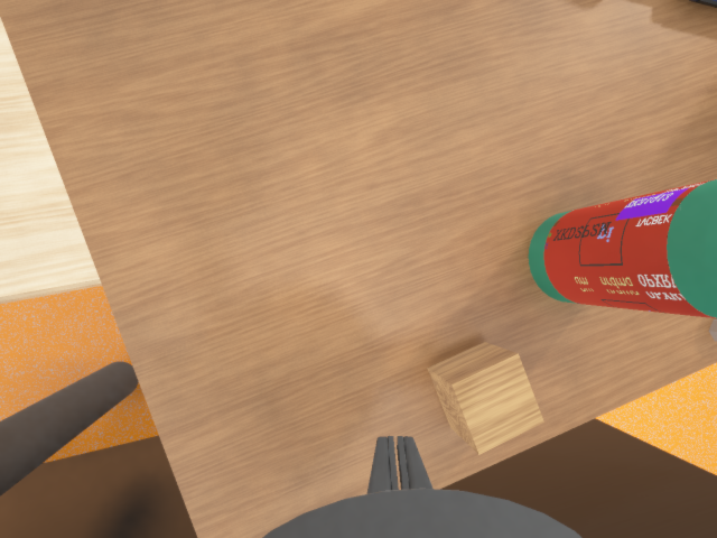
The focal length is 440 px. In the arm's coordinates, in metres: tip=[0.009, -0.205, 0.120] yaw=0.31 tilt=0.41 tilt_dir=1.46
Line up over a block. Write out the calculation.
Block: pixel (485, 396)
Spot straight below the gripper: (351, 373)
Gap right in the picture ~ 0.057 m
Gap up in the picture ~ -0.005 m
Picture right, in the arm's axes = (cos(yaw), sin(yaw)) = (cos(0.31), sin(0.31)) = (0.952, 0.305)
Picture up, in the arm's axes = (-sin(yaw), cos(yaw)) = (-0.305, 0.952)
Move = gap right * picture right + gap up * picture up = 0.057 * (0.952, 0.305) + (-0.005) * (-0.305, 0.952) = (0.056, 0.013) m
Target = tip + move = (0.009, -0.205) + (0.056, 0.013) = (0.065, -0.192) m
Distance to move = sqrt(0.056**2 + 0.013**2) = 0.057 m
Lined up already (within 0.02 m)? 0.057 >= 0.02, so no
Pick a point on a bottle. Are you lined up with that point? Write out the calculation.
Bottle: pixel (634, 252)
Spot straight below the gripper: (351, 373)
Gap right in the picture ~ 0.100 m
Gap up in the picture ~ 0.059 m
Picture right, in the arm's axes = (cos(yaw), sin(yaw)) = (cos(0.31), sin(0.31)) = (0.952, 0.305)
Picture up, in the arm's axes = (-sin(yaw), cos(yaw)) = (-0.305, 0.952)
Move = gap right * picture right + gap up * picture up = 0.100 * (0.952, 0.305) + 0.059 * (-0.305, 0.952) = (0.077, 0.087) m
Target = tip + move = (0.009, -0.205) + (0.077, 0.087) = (0.086, -0.118) m
Distance to move = sqrt(0.077**2 + 0.087**2) = 0.116 m
Lined up (within 0.02 m)? 0.116 >= 0.02, so no
